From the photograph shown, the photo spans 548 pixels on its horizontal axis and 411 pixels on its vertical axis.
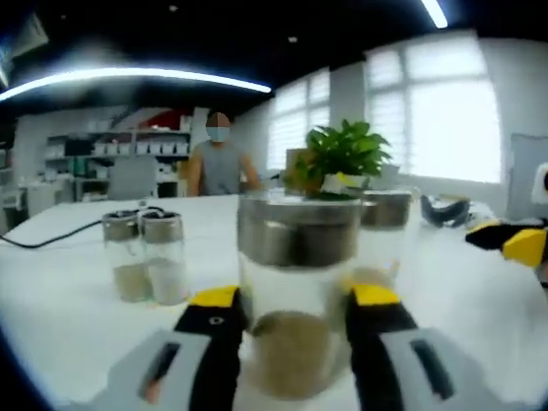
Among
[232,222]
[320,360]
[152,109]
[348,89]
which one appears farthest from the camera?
[152,109]

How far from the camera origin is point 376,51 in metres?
1.963

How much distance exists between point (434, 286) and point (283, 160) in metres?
3.852

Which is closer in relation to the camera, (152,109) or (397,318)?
(397,318)

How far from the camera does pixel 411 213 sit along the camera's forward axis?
0.673 m

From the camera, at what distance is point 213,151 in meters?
1.510

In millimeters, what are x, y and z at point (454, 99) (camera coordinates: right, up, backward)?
(1850, 1100, -1282)

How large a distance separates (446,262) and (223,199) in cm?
89.2

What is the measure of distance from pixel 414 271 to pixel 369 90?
2.747m

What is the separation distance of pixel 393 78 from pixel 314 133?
2079 mm

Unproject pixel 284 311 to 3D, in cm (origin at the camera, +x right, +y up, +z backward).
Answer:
(0.3, -4.3, -7.5)

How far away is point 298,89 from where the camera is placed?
11.313 ft

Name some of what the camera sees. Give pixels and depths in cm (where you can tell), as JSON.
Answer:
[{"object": "upright seasoning bottle", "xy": [295, 292], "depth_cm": 7.3}, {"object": "white worktop", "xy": [63, 278]}]

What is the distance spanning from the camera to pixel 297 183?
3.136 feet

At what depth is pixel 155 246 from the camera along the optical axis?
16.8cm

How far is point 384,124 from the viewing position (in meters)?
2.096

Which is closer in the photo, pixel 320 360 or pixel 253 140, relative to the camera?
pixel 320 360

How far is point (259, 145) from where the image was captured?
466.3 centimetres
